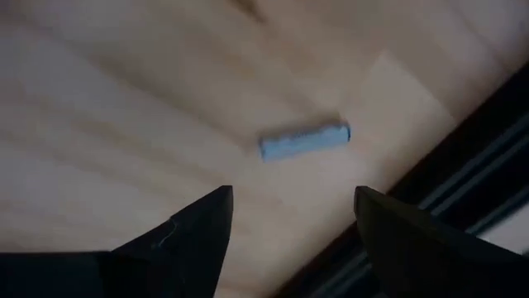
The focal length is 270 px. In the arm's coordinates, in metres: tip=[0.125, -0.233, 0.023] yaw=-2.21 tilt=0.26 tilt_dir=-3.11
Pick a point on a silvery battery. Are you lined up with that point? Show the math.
Silvery battery: at (305, 141)
Spot straight below the gripper: (277, 154)
Gap right in the picture ≈ 0.014 m
Gap up in the picture ≈ 0.005 m
Picture right, in the arm's axes = (cos(yaw), sin(yaw)) = (cos(-2.21), sin(-2.21)) = (-0.597, -0.803)
Picture up, in the arm's axes = (-sin(yaw), cos(yaw)) = (0.803, -0.597)
Move = gap right * picture right + gap up * picture up = 0.014 * (-0.597, -0.803) + 0.005 * (0.803, -0.597) = (-0.004, -0.014) m
Goal = tip + move = (0.125, -0.233) + (-0.004, -0.014) = (0.121, -0.247) m
Length of the move = sqrt((-0.004)^2 + (-0.014)^2) = 0.015 m
Lined up (within 0.02 m)? 0.015 < 0.02, so yes
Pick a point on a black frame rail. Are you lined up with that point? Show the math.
Black frame rail: at (463, 206)
Spot straight below the gripper: (277, 154)
Gap right in the picture ≈ 0.113 m
Gap up in the picture ≈ -0.042 m
Picture right, in the arm's axes = (cos(yaw), sin(yaw)) = (cos(-2.21), sin(-2.21)) = (-0.597, -0.803)
Picture up, in the arm's axes = (-sin(yaw), cos(yaw)) = (0.803, -0.597)
Move = gap right * picture right + gap up * picture up = 0.113 * (-0.597, -0.803) + (-0.042) * (0.803, -0.597) = (-0.101, -0.066) m
Goal = tip + move = (0.125, -0.233) + (-0.101, -0.066) = (0.024, -0.299) m
Length of the move = sqrt((-0.101)^2 + (-0.066)^2) = 0.121 m
Lined up (within 0.02 m)? 0.121 >= 0.02, so no
